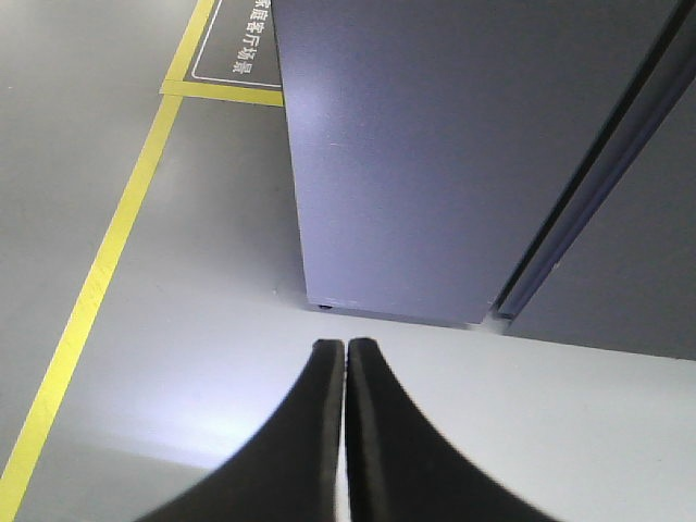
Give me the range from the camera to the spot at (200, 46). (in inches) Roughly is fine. 61 in
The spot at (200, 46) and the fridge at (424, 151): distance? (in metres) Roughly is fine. 1.13 m
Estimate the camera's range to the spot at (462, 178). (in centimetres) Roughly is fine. 70 cm
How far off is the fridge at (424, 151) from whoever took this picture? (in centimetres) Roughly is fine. 67 cm
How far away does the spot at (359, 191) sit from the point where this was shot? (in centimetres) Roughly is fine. 76 cm
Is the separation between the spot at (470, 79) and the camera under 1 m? Yes
